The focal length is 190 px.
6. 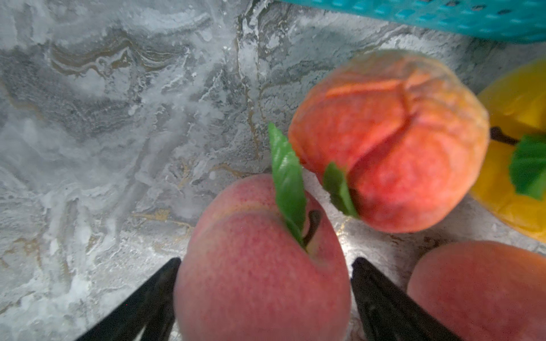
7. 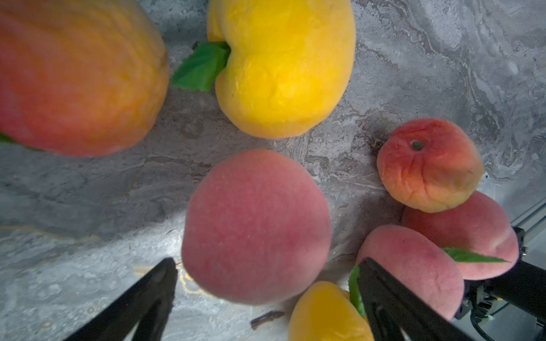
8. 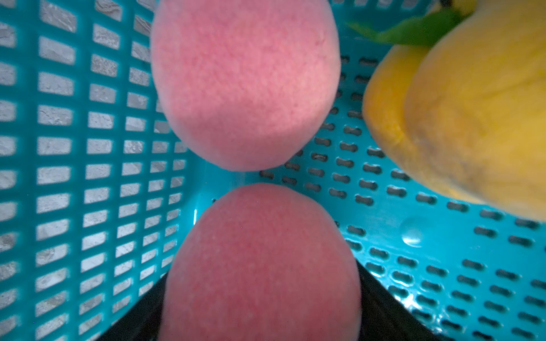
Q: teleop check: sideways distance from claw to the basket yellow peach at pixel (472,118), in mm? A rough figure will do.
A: Looks like 46 mm right.
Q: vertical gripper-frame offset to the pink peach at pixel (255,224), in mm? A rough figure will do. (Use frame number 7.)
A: 32 mm up in the tool frame.
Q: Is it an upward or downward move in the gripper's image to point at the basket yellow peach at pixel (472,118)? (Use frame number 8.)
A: I'd say up.
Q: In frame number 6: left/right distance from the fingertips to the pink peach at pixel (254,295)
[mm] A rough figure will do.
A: Something like 5 mm left.
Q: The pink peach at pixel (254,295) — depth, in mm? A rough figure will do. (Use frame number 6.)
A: Estimated at 62 mm.
